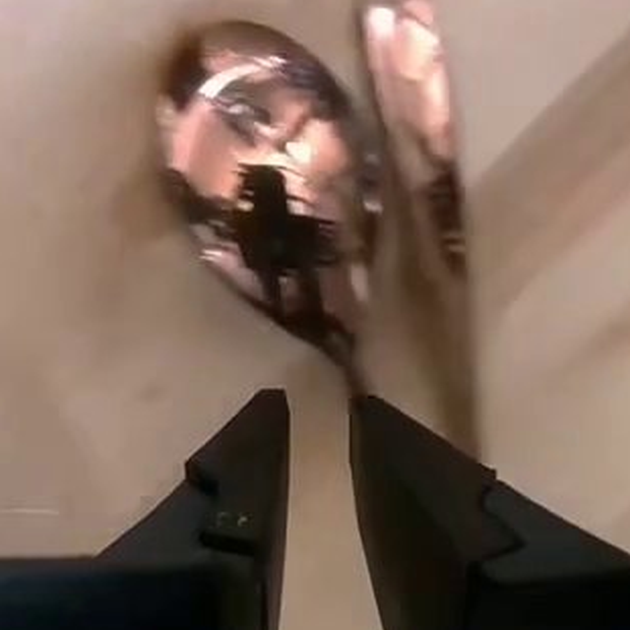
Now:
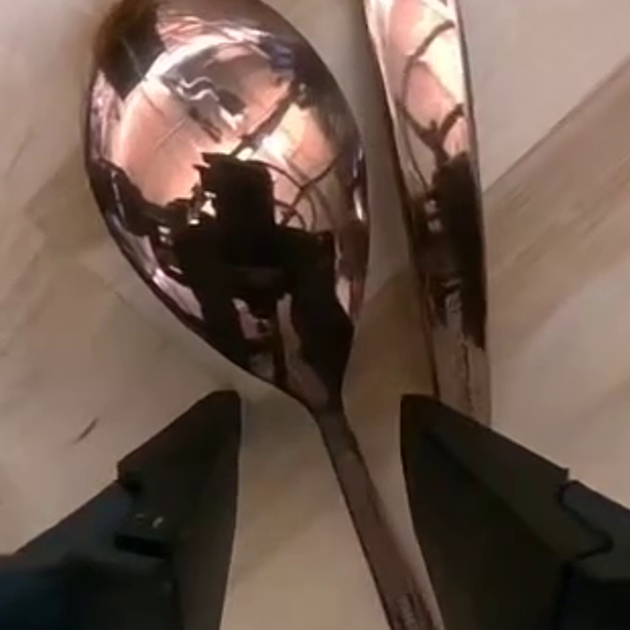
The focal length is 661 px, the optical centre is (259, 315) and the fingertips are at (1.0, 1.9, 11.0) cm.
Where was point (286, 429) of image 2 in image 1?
[319, 385]
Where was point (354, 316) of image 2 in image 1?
[370, 291]
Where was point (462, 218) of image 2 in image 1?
[449, 209]
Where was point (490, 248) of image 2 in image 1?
[476, 230]
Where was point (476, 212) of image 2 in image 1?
[460, 204]
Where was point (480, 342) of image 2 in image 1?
[467, 313]
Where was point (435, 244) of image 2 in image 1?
[429, 231]
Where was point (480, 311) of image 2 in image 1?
[466, 289]
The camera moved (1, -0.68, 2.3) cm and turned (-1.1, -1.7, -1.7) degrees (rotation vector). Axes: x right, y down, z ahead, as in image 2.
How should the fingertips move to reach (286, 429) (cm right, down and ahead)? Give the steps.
In image 1: (319, 385)
Lens distortion: small
With the camera's turn undone = (319, 385) rotated by (1.1, 1.7, 1.7) degrees = (337, 374)
Disparity in y = 374 - 429 = -55 px
Pixels from centre = 374 - 315 = 59 px
Depth = (focal length * move down - pixels from centre * move ahead) / disparity = (661 * (-0.68) - 59 * 2.3) / (-55) = (-449.48 - 135.7) / (-55) = -585.18 / (-55) = 10.6 cm
Right of the camera = (x - centre x) * depth / focal length = (286 - 259) * 10.6 / 661 = 0.4 cm
Down from the camera = (y - centre y) * depth / focal length = (429 - 315) * 10.6 / 661 = 1.8 cm
Offset = (right, down, depth) - fingertips = (0.4, 1.8, 10.6) - (1.0, 1.9, 11.0) = (-0.6, -0.1, -0.4) cm
Is that point where the fingertips would close? yes
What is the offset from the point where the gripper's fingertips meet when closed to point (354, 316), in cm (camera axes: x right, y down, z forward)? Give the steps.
In image 1: (370, 291)
Lens distortion: small
With the camera's turn undone = (370, 291) rotated by (1.1, 1.7, 1.7) degrees = (391, 282)
Disparity in x = 391 - 354 = 37 px
Pixels from centre = 391 - 259 = 132 px
Depth = (focal length * move right - pixels from centre * move ahead) / disparity = (661 * 1 - 132 * 2.3) / 37 = (661 - 303.6) / 37 = 357.4 / 37 = 9.7 cm
Right of the camera = (x - centre x) * depth / focal length = (354 - 259) * 9.7 / 661 = 1.4 cm
Down from the camera = (y - centre y) * depth / focal length = (316 - 315) * 9.7 / 661 = 0.0 cm
Offset = (right, down, depth) - fingertips = (1.4, 0.0, 9.7) - (1.0, 1.9, 11.0) = (0.4, -1.9, -1.3) cm
Is that point where the fingertips would close? no
